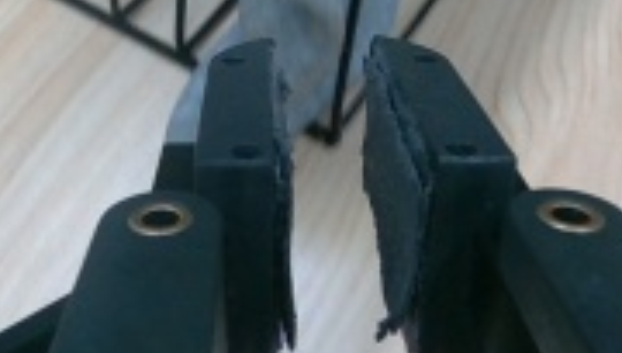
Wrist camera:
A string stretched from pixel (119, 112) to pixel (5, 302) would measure 0.07 m.
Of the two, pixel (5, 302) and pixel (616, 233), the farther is pixel (5, 302).
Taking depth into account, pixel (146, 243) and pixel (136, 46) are 0.21 m apart.
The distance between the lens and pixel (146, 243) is 0.07 m.
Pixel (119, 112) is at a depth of 0.25 m.
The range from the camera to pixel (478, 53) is 0.25 m.
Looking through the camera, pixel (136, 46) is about 0.26 m away.
